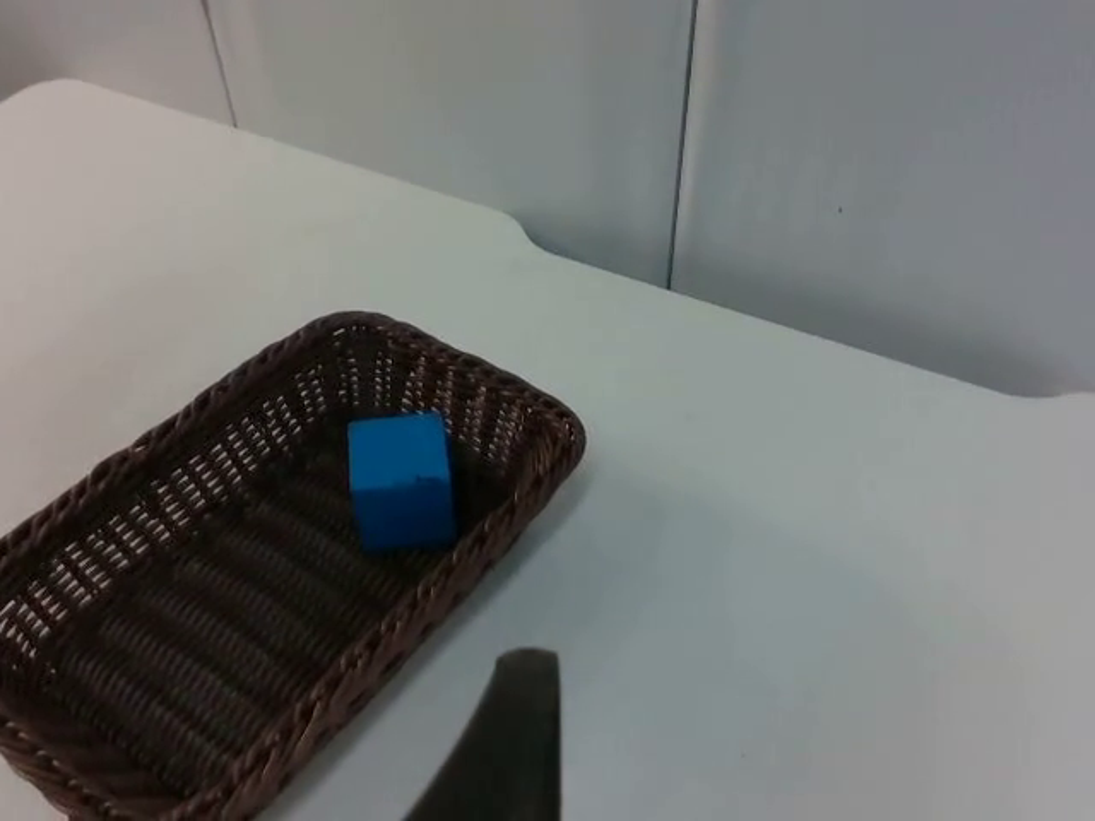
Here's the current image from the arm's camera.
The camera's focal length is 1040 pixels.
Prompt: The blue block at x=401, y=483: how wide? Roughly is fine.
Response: approx. 5 centimetres

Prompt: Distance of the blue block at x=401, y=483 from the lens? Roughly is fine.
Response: approx. 51 centimetres

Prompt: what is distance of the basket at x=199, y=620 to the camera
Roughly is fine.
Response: approx. 53 centimetres

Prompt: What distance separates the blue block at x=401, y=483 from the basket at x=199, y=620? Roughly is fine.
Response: approx. 12 centimetres

